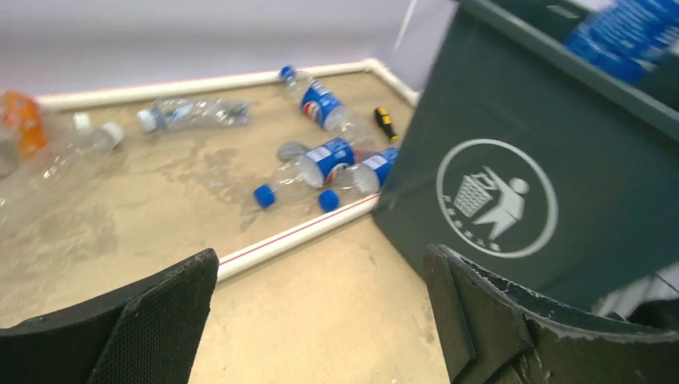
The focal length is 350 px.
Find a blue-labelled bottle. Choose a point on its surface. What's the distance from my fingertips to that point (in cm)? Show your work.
Where the fingertips would meet: at (326, 250), depth: about 14.8 cm
Blue-labelled bottle: at (359, 180), depth: about 54.1 cm
Ahead = object depth - fingertip depth = 54.1 - 14.8 = 39.3 cm
Right of the fingertips: about 3.2 cm
Down from the fingertips: about -4.5 cm
Distance = sqrt(ahead^2 + right^2 + down^2) = sqrt(39.3^2 + 3.2^2 + (-4.5)^2) = 39.7 cm
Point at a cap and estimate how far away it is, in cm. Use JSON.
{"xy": [328, 199], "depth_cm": 51.9}
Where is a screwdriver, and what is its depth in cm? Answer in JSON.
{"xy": [383, 119], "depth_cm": 73.9}
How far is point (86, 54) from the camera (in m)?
0.52
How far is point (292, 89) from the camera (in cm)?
72.6
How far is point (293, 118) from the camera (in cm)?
69.3
